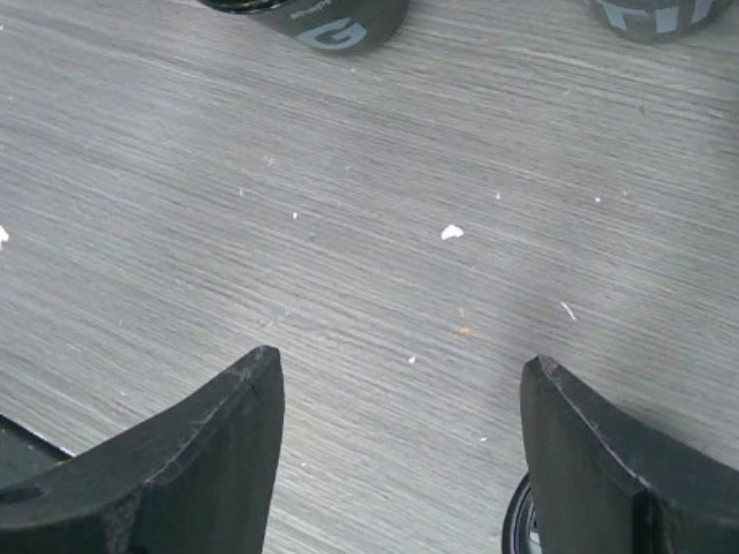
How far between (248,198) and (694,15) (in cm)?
22.5

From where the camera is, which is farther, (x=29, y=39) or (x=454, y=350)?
(x=29, y=39)

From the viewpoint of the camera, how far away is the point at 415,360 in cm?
33.3

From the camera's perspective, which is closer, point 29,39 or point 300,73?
point 300,73

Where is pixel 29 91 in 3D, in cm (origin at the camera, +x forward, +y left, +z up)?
(43.2, 20.2, 11.1)

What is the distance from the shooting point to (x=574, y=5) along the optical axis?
1.027 ft

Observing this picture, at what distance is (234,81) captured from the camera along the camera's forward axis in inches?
14.92

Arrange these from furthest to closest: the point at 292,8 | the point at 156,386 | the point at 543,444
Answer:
the point at 156,386 > the point at 292,8 > the point at 543,444

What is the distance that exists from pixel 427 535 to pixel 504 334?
4.00 inches

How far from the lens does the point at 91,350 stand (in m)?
0.406

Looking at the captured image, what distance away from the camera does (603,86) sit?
0.306m

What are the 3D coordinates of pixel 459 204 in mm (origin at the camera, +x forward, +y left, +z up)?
(329, -43, 34)

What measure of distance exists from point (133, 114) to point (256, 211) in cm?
9.9

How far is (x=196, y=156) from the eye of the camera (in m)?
0.385

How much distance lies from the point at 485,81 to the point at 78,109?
24.0cm

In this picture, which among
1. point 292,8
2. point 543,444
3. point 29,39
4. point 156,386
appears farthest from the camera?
point 29,39

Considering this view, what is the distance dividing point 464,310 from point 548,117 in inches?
3.79

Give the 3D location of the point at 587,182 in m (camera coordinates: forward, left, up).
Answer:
(0.307, -0.097, 0.042)

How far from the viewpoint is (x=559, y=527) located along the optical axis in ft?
0.350

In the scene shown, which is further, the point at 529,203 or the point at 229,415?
the point at 529,203

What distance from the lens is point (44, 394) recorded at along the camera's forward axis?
0.417m

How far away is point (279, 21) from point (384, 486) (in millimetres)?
213

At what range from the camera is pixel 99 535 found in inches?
2.50
